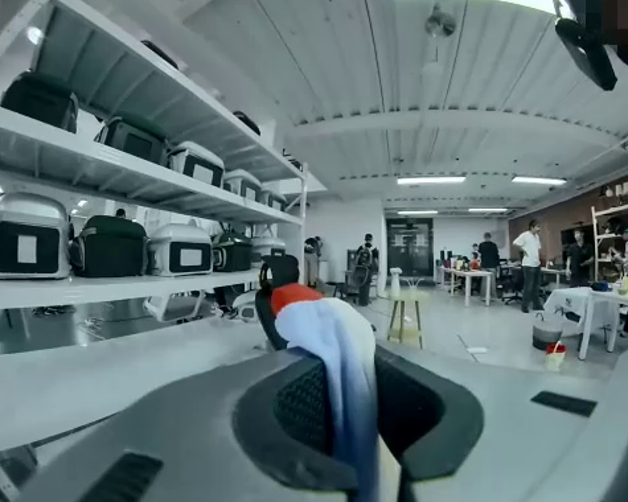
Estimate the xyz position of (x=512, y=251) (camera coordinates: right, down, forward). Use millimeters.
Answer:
(5638, 55, 4028)

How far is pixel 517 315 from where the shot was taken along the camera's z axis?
2.414 meters

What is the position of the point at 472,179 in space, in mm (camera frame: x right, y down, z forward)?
(3232, -1526, 3179)

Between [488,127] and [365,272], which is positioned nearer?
[488,127]

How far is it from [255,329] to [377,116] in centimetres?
256.8

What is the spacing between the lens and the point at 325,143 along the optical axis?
2.767 metres

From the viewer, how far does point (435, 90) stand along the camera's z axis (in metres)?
1.508

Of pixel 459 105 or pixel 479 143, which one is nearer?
pixel 459 105

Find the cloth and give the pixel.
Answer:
(316, 320)

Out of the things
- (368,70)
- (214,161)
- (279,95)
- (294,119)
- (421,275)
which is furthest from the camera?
(421,275)

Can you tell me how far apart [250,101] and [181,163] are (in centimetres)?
146.6

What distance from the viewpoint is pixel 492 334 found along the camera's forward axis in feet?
6.451

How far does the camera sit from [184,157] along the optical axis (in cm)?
84.3

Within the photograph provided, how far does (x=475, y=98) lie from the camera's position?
55.85 inches

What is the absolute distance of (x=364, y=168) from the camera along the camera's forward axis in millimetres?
3467

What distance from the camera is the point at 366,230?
4836 millimetres

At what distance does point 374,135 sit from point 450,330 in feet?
9.960

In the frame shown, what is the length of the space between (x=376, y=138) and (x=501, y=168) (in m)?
2.614
